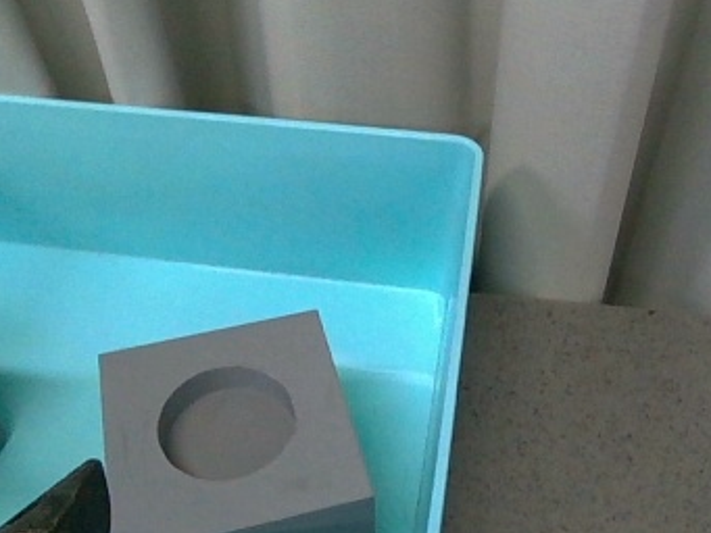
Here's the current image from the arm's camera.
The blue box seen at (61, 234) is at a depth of 18.8 inches.
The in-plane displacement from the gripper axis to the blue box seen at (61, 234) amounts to 7.3 inches to the left and 5.4 inches down.
